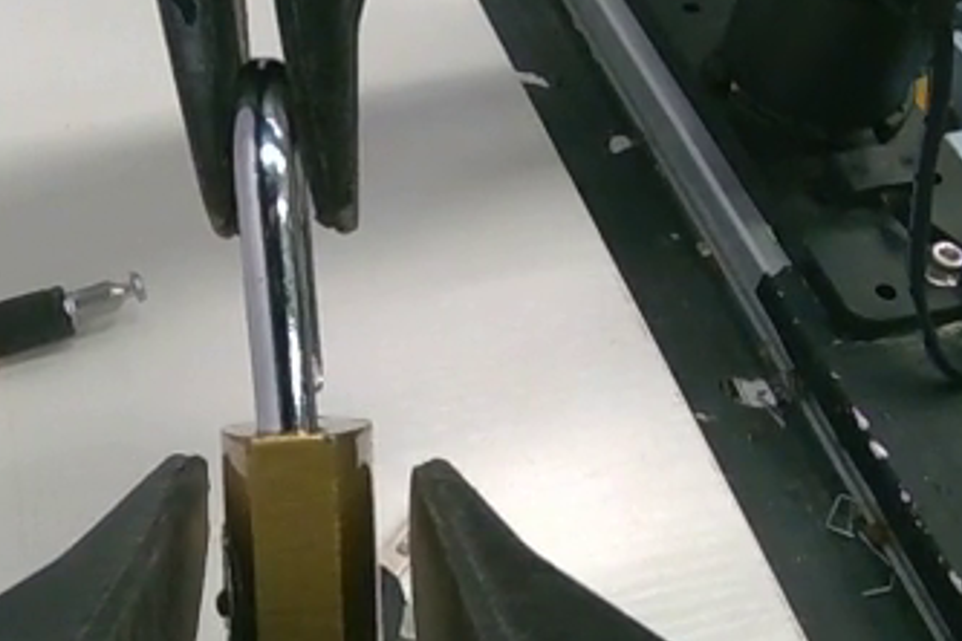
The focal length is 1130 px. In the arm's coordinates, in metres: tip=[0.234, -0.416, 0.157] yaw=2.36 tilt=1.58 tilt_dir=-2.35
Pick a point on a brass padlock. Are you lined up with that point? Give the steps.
Brass padlock: at (301, 489)
Where the gripper would land if lowered vertically: (301, 480)
Offset right in the picture ≈ 0.001 m
Offset up in the picture ≈ -0.024 m
Picture right, in the arm's axes = (cos(yaw), sin(yaw)) = (cos(2.36), sin(2.36)) = (-0.710, 0.704)
Picture up, in the arm's axes = (-sin(yaw), cos(yaw)) = (-0.704, -0.710)
Move = offset right × picture right + offset up × picture up = 0.001 × (-0.710, 0.704) + (-0.024) × (-0.704, -0.710) = (0.016, 0.018) m
Goal = tip + move = (0.234, -0.416) + (0.016, 0.018) = (0.250, -0.398) m
Length of the move = √(0.016² + 0.018²) = 0.024 m
Lined up (within 0.02 m)? 0.024 ≥ 0.02, so no
